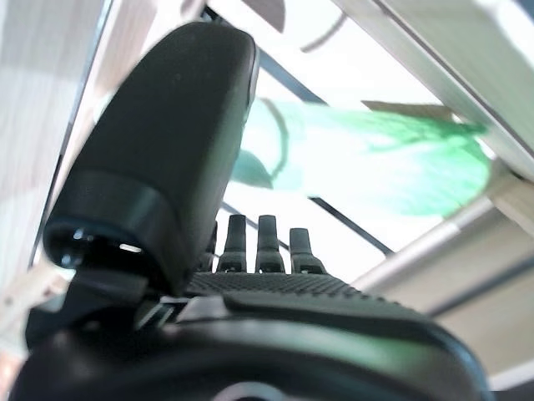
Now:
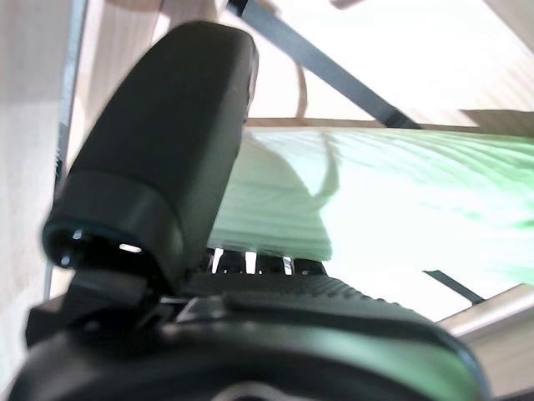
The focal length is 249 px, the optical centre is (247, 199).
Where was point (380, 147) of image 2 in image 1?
[295, 102]
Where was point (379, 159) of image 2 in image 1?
[295, 111]
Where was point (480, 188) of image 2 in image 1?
[362, 134]
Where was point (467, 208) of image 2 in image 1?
[354, 148]
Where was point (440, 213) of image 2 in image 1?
[336, 151]
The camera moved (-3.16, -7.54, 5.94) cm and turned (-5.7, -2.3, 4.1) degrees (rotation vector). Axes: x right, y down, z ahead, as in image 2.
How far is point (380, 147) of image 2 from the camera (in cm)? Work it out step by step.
Match in image 1: (295, 102)
Lens distortion: small
Corrected for the turn = (295, 102) rotated by (5.7, 2.3, -4.1) degrees = (300, 67)
Parallax in x = 300 - 380 = -80 px
Pixels from centre = 300 - 247 = 53 px
Depth = (focal length * move right - pixels from centre * move ahead) / parallax = (249 * (-3.16) - 53 * 5.94) / (-80) = (-786.84 - 314.82) / (-80) = -1101.66 / (-80) = 13.8 cm
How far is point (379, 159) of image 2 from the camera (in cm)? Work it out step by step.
Match in image 1: (295, 111)
Lens distortion: small
Corrected for the turn = (295, 111) rotated by (5.7, 2.3, -4.1) degrees = (300, 77)
Parallax in y = 77 - 159 = -82 px
Pixels from centre = 77 - 199 = -122 px
Depth = (focal length * move down - pixels from centre * move ahead) / parallax = (249 * (-7.54) - (-122) * 5.94) / (-82) = (-1877.46 - (-724.68)) / (-82) = -1152.78 / (-82) = 14.1 cm
